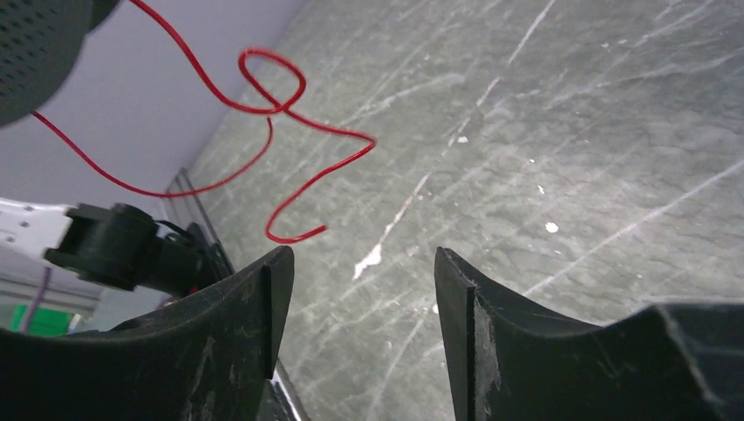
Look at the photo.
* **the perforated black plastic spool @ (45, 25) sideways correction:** left 10.4 centimetres
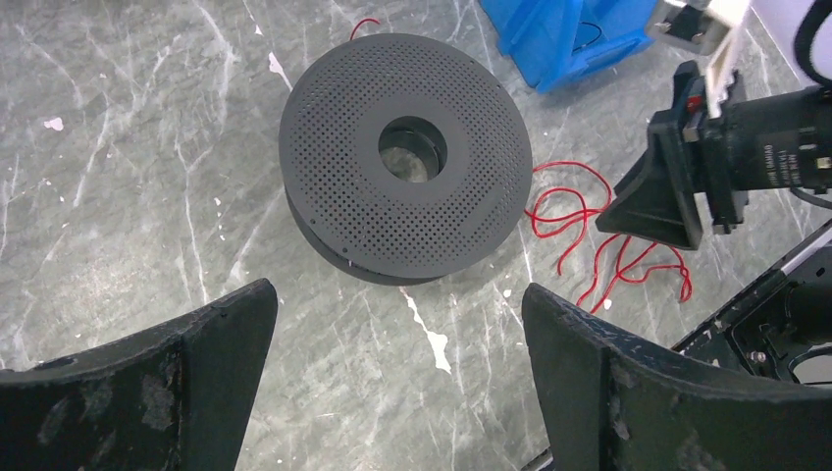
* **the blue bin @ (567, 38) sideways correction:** right 13.4 centimetres
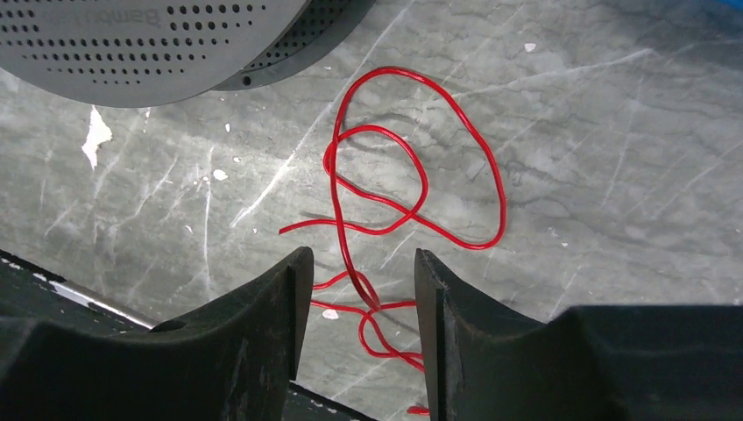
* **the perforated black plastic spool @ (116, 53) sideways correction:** left 8.3 centimetres
